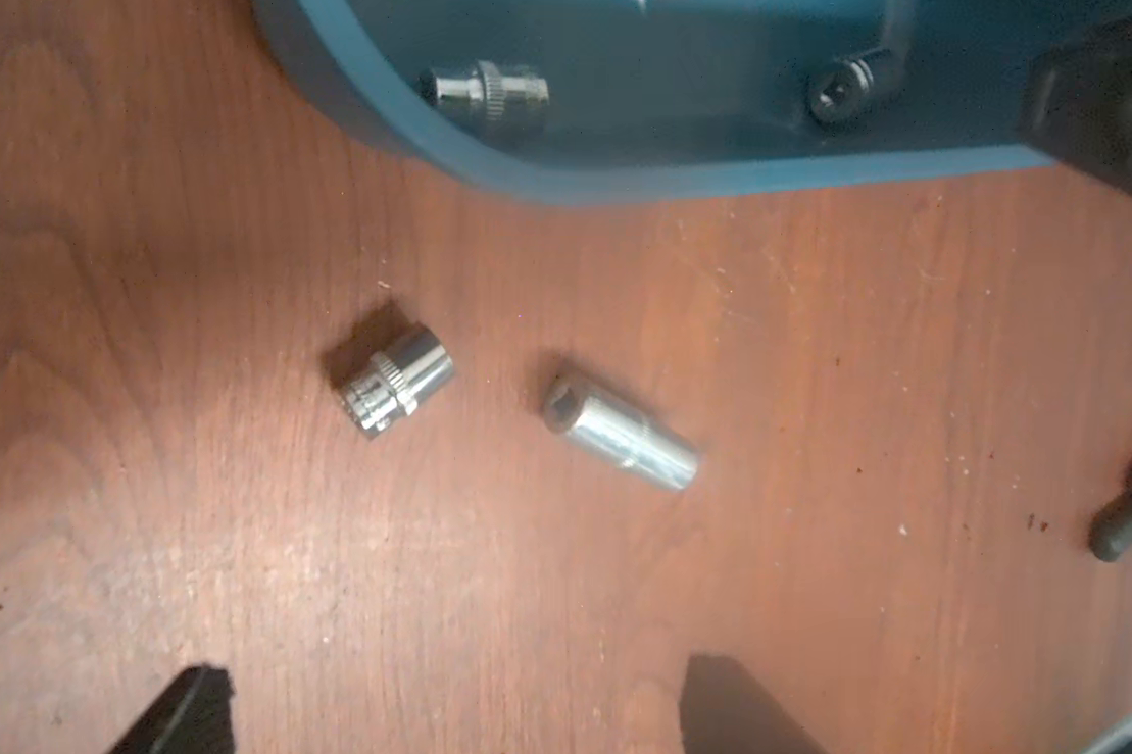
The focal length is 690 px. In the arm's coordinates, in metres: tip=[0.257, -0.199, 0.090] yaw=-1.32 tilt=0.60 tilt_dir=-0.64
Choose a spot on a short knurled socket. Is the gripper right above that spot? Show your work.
Short knurled socket: pixel (389, 375)
Going straight down, the gripper lands at: (312, 479)
Offset right in the picture ≈ 0.014 m
Offset up in the picture ≈ 0.025 m
Picture right, in the arm's axes = (cos(yaw), sin(yaw)) = (cos(-1.32), sin(-1.32)) = (0.248, -0.969)
Picture up, in the arm's axes = (-sin(yaw), cos(yaw)) = (0.969, 0.248)
Move = offset right · picture right + offset up · picture up = 0.014 · (0.248, -0.969) + 0.025 · (0.969, 0.248) = (0.028, -0.007) m
Goal = tip + move = (0.257, -0.199) + (0.028, -0.007) = (0.285, -0.206) m
Distance to move = √(0.028² + (-0.007)²) = 0.029 m
Lined up (within 0.02 m)? 0.029 ≥ 0.02, so no
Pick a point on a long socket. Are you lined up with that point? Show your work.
Long socket: pixel (623, 431)
Going straight down, the gripper lands at: (312, 479)
Offset right in the picture ≈ 0.081 m
Offset up in the picture ≈ 0.004 m
Picture right, in the arm's axes = (cos(yaw), sin(yaw)) = (cos(-1.32), sin(-1.32)) = (0.248, -0.969)
Picture up, in the arm's axes = (-sin(yaw), cos(yaw)) = (0.969, 0.248)
Move = offset right · picture right + offset up · picture up = 0.081 · (0.248, -0.969) + 0.004 · (0.969, 0.248) = (0.024, -0.077) m
Goal = tip + move = (0.257, -0.199) + (0.024, -0.077) = (0.281, -0.276) m
Distance to move = √(0.024² + (-0.077)²) = 0.081 m
Lined up (within 0.02 m)? 0.081 ≥ 0.02, so no
